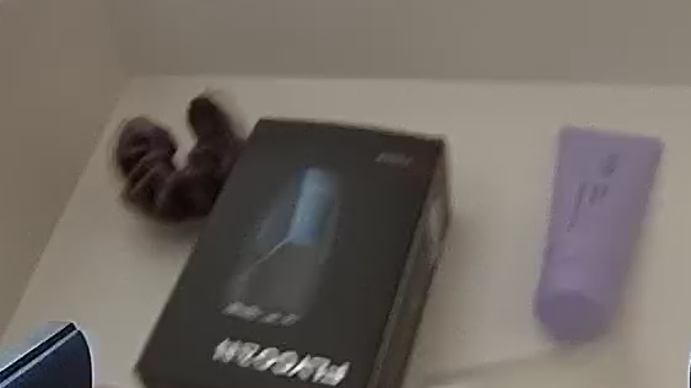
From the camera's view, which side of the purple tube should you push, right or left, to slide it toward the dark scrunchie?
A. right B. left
A
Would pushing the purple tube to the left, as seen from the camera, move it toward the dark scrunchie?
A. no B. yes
B
